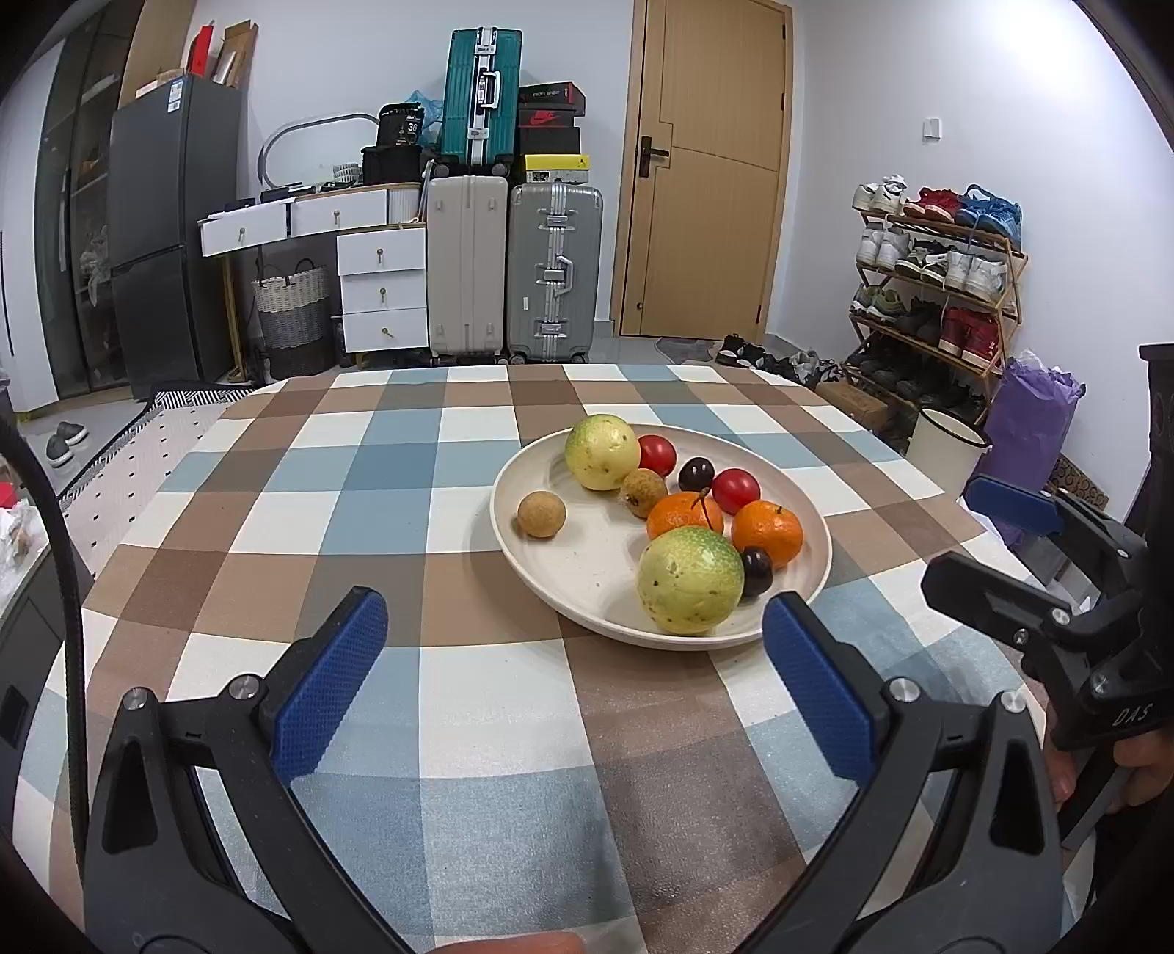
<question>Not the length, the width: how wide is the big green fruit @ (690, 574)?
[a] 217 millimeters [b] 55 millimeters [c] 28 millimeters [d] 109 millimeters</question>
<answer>[b]</answer>
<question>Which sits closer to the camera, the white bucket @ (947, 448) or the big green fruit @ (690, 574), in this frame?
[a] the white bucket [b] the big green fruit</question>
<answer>[b]</answer>
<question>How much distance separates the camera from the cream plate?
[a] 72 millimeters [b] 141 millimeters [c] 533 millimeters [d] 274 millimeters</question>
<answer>[d]</answer>
